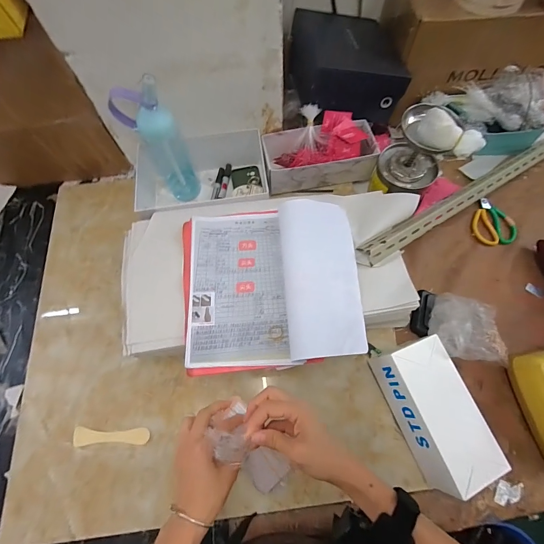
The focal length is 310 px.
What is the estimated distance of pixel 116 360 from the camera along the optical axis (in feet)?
2.185

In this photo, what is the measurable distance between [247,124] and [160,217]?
12.23 inches

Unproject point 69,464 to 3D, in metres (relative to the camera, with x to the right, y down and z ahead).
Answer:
(-0.390, 0.370, 0.594)

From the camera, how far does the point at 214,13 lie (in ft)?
1.788

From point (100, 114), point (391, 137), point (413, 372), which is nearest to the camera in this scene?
point (413, 372)

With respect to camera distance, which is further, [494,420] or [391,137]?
[391,137]

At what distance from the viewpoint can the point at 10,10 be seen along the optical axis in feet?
1.593

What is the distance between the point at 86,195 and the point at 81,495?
691mm

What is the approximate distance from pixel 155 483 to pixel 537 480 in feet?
2.367

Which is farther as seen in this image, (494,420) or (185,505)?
(494,420)

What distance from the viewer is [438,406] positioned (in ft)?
1.733

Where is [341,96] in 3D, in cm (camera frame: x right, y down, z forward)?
(17.4, -43.9, 77.2)

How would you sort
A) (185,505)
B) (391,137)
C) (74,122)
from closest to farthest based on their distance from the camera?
(185,505), (74,122), (391,137)

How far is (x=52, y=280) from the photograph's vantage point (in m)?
0.746

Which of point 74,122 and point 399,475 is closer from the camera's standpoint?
point 399,475

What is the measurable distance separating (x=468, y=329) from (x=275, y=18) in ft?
2.179

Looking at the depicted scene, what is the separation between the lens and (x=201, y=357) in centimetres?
55.6

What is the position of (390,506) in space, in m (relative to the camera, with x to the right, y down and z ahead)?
(0.118, 0.234, 0.307)

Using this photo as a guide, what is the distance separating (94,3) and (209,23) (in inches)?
7.26

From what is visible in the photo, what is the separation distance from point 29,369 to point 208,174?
62.2 cm

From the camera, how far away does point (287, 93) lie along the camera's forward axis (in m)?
0.890

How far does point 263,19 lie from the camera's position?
556 millimetres

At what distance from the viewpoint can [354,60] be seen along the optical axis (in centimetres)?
74.9
